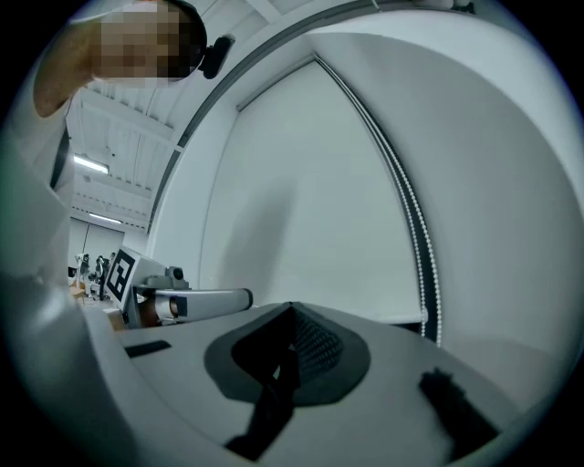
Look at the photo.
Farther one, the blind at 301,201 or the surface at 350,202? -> Looks like the blind at 301,201.
